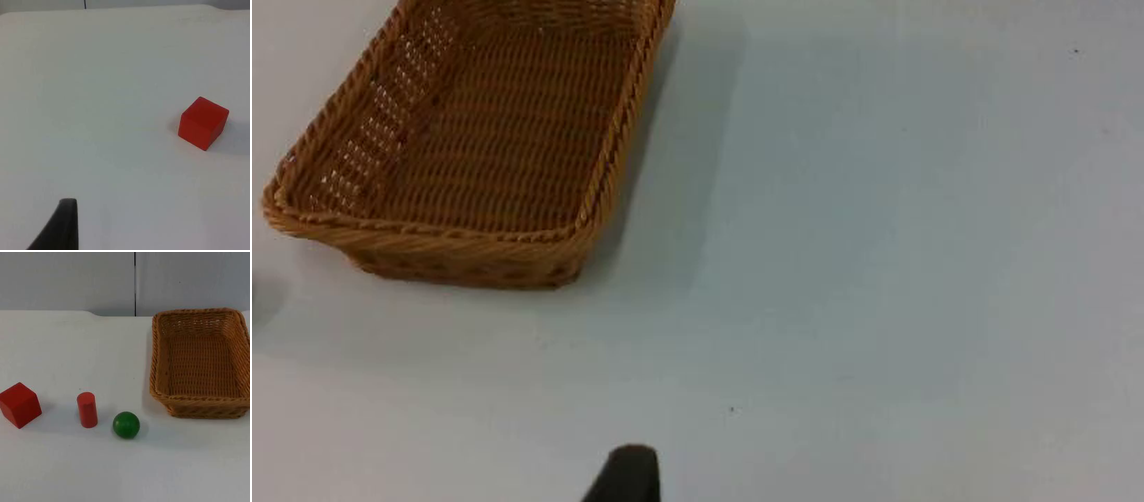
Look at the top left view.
**Question:** 40 millimeters: is the red cube at column 202, row 123 wider than that?
1: Yes
2: No
**Answer:** 1: Yes

**Question:** Estimate the camera's range to the red cube at column 202, row 123.
1: 765 millimeters
2: 443 millimeters
**Answer:** 2: 443 millimeters

